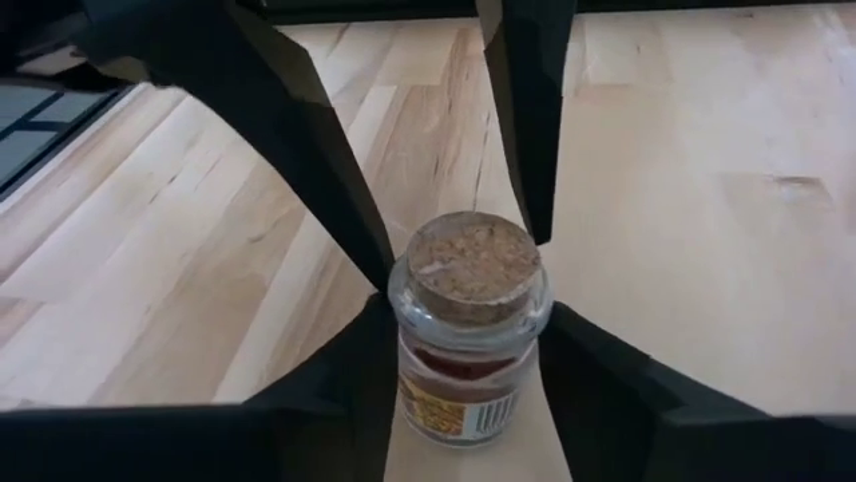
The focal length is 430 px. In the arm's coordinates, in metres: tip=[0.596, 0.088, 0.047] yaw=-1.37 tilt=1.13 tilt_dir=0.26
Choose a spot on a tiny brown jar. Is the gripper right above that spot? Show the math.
Tiny brown jar: pixel (467, 320)
Going straight down, the gripper lands at: (472, 318)
Offset right in the image: about -0.001 m
Offset up in the image: about -0.011 m
Image right, in the arm's axes = (cos(yaw), sin(yaw)) = (cos(-1.37), sin(-1.37)) = (0.199, -0.980)
Image up, in the arm's axes = (-sin(yaw), cos(yaw)) = (0.980, 0.199)
Move = offset right * image right + offset up * image up = -0.001 * (0.199, -0.980) + (-0.011) * (0.980, 0.199) = (-0.011, -0.001) m
New position = tip + move = (0.596, 0.088) + (-0.011, -0.001) = (0.585, 0.087) m
Distance to move = sqrt((-0.011)^2 + (-0.001)^2) = 0.011 m
Lined up (within 0.02 m)? 0.011 < 0.02, so yes
